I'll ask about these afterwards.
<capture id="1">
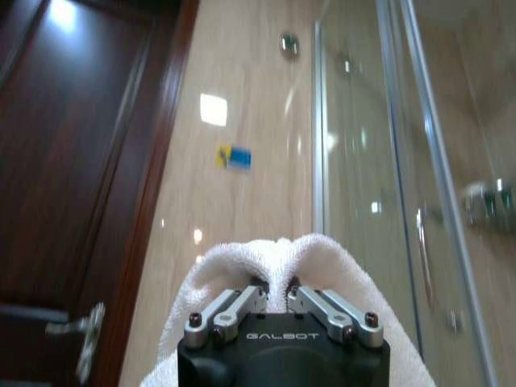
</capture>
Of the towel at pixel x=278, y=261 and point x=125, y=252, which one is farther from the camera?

point x=125, y=252

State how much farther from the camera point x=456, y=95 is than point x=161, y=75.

19.0 cm

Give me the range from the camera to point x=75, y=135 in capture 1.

90.5 cm

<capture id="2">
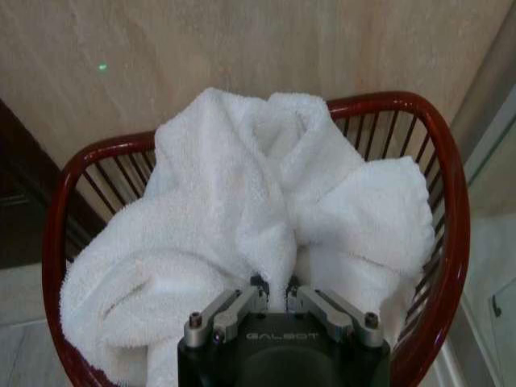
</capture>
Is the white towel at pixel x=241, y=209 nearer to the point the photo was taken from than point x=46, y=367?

yes

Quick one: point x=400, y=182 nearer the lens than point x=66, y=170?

yes

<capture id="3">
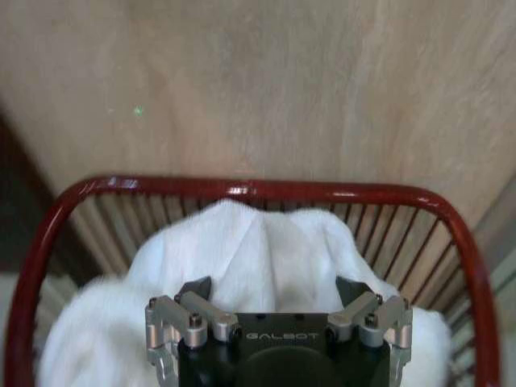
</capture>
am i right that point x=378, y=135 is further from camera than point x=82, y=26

yes

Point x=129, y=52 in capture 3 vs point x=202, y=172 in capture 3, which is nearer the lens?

point x=129, y=52 in capture 3

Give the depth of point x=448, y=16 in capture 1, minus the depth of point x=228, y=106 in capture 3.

112.6 cm

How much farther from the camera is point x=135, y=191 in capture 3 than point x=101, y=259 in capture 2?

4.9 cm

